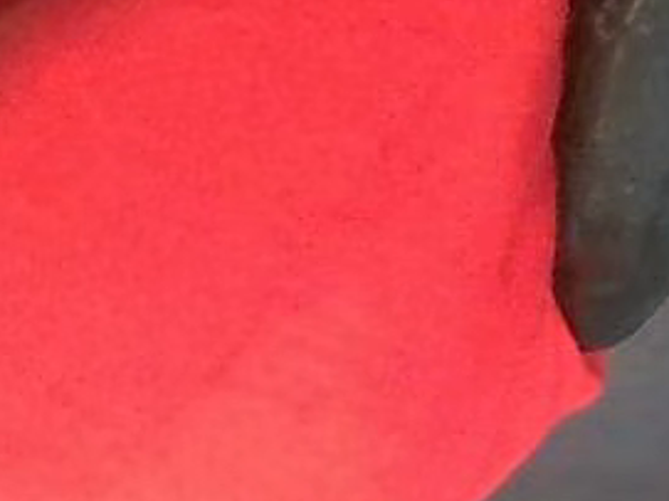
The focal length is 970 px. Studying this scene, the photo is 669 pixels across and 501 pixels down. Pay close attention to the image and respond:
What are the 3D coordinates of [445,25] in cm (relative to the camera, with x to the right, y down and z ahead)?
(0.6, -1.2, 5.5)

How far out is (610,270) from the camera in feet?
0.24

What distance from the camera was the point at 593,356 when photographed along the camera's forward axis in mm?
91

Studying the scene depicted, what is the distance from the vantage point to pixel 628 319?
0.278 feet

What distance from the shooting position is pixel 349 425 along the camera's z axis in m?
0.06

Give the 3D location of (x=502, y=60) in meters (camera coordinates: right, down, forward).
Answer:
(0.010, -0.011, 0.056)

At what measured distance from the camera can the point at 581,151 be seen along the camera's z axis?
62 mm

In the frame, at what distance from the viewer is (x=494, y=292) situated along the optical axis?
64 millimetres

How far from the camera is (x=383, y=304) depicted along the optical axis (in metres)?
0.06

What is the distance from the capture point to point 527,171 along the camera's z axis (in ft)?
0.20

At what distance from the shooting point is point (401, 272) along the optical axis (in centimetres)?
5.8

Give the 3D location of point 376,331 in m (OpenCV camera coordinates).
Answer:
(0.003, 0.005, 0.058)
